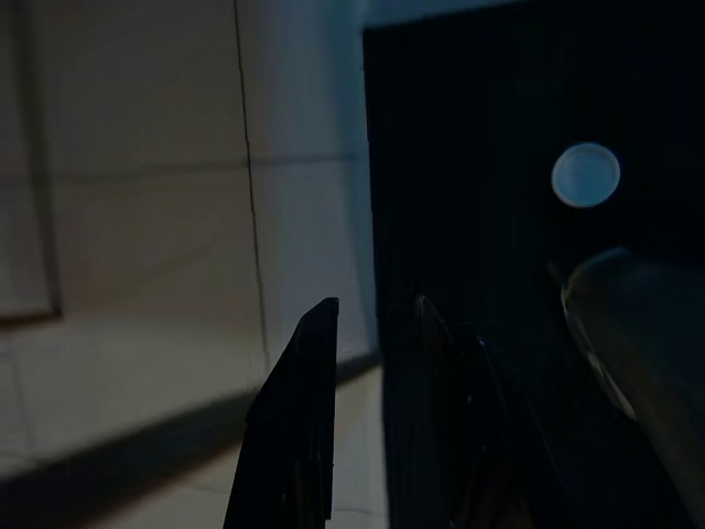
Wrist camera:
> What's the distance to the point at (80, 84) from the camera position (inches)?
32 in
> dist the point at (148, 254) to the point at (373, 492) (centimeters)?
55 cm
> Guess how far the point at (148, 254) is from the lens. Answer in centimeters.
80 cm
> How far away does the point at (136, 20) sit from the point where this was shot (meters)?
0.79 m
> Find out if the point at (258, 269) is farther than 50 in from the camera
no
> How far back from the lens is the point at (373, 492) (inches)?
26 in
